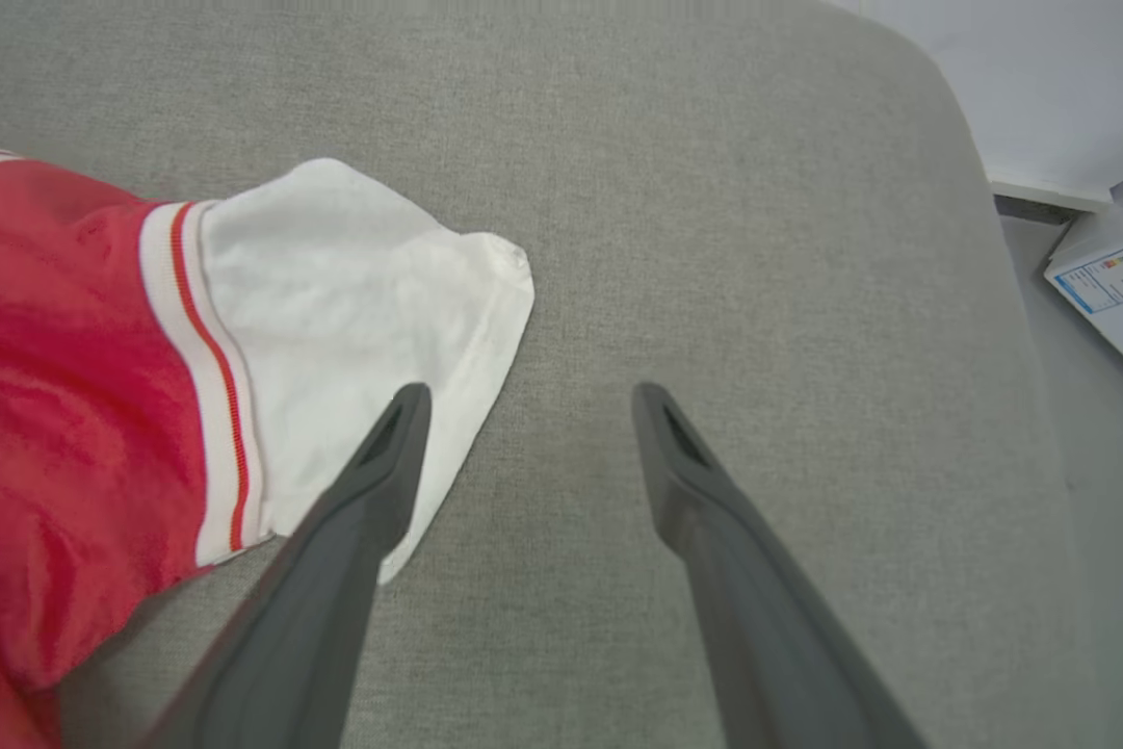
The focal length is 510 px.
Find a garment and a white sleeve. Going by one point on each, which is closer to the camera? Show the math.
Garment: pixel (139, 357), depth ~ 15.6 cm
White sleeve: pixel (371, 303), depth ~ 17.8 cm
Depths: 15.6 < 17.8
Answer: garment
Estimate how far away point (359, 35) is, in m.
0.239
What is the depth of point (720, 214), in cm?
23.0
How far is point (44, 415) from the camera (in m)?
0.154
